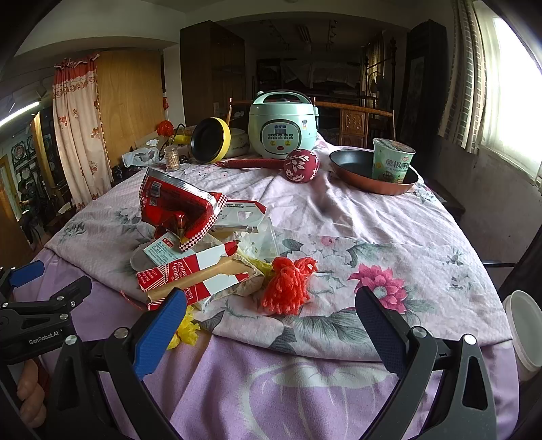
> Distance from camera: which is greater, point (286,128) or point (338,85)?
Point (338,85).
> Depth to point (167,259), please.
216 mm.
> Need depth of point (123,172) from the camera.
1630 mm.
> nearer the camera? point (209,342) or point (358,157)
Point (209,342).
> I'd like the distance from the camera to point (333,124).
3444 mm.
